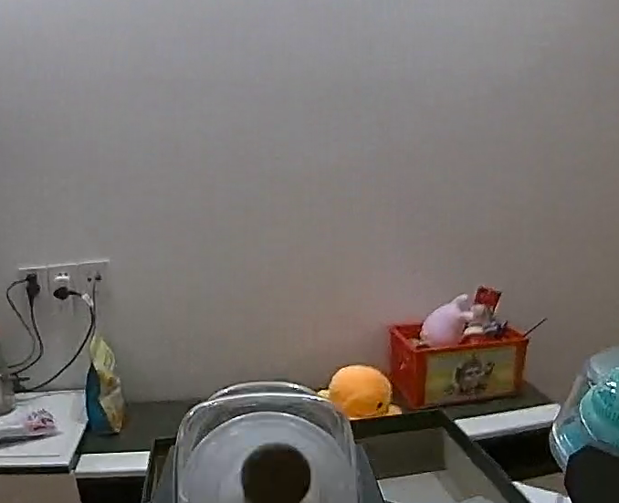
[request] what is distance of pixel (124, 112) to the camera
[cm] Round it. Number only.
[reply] 131
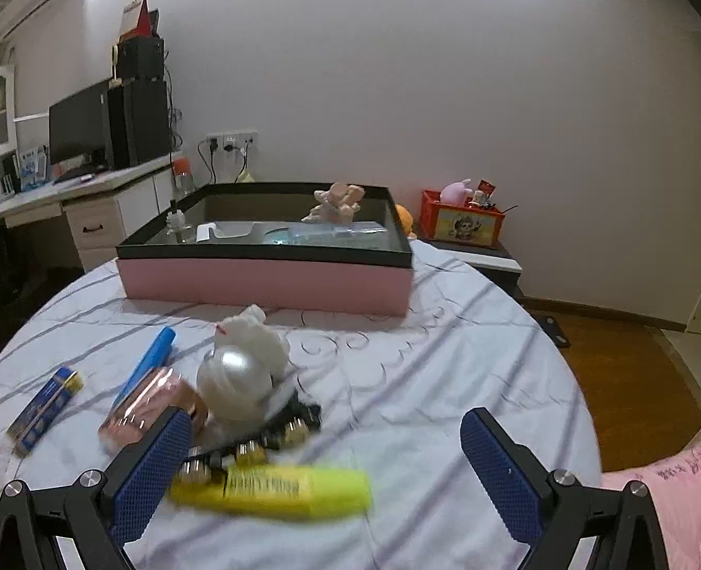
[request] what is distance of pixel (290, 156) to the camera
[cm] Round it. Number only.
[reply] 130
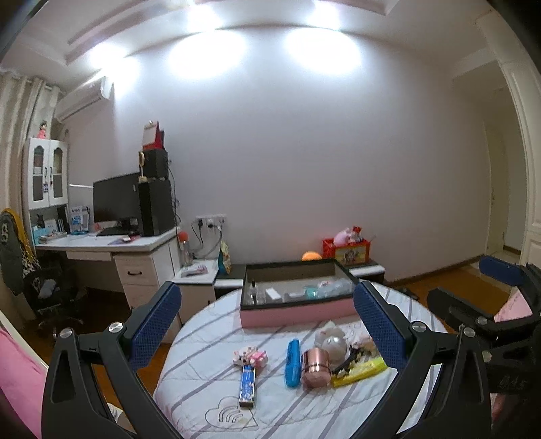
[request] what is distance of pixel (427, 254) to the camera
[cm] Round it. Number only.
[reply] 166
